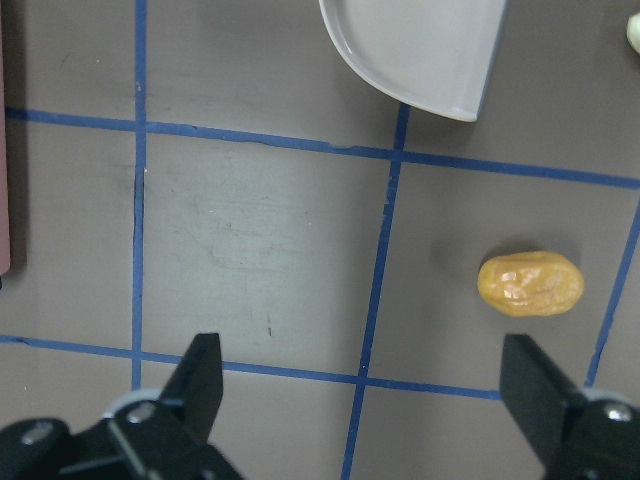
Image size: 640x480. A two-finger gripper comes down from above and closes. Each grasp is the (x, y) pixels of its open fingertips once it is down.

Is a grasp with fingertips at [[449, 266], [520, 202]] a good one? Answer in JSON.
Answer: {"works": false, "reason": "misses"}

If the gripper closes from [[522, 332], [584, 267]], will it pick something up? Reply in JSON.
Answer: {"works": false, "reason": "slips"}

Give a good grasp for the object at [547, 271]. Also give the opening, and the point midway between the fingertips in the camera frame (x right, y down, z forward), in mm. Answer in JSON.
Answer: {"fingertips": [[513, 237], [533, 320]], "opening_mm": 87, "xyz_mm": [192, 39, 445]}

